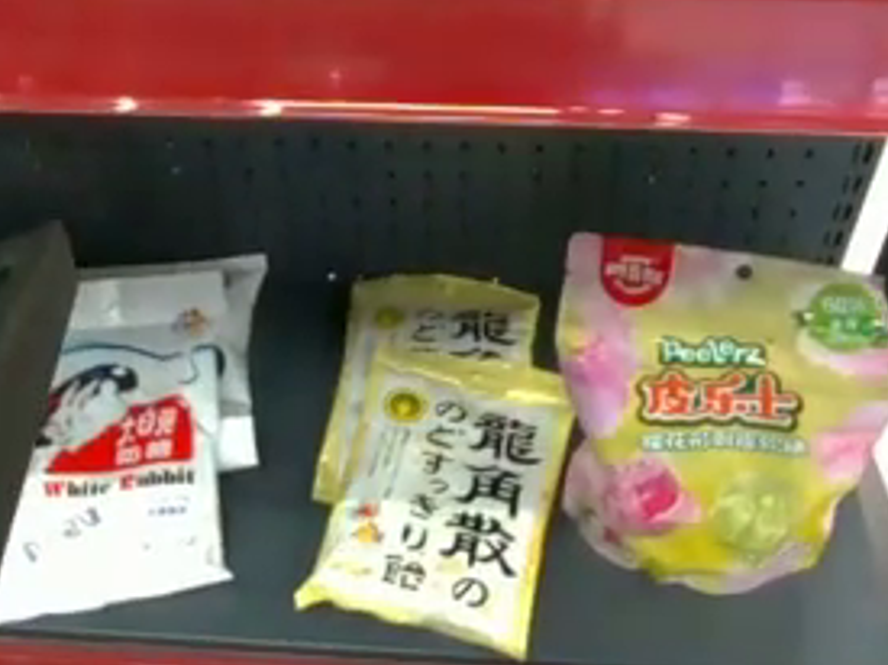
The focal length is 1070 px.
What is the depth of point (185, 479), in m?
0.64
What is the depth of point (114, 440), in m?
0.65
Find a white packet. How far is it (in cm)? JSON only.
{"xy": [124, 476], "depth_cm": 64.2}
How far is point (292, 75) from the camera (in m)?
0.29
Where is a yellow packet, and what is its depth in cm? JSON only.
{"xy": [447, 460], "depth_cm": 66.4}
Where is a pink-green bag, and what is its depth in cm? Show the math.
Position in the image: (721, 414)
Edge pixels: (573, 403), (877, 444)
Size in pixels = sqrt((877 - 573)^2 + (444 - 403)^2) = 307 px
True size ≈ 15.8 cm
Depth = focal length * true size / size in pixels = 1070 * 15.8 / 307 = 55.1 cm
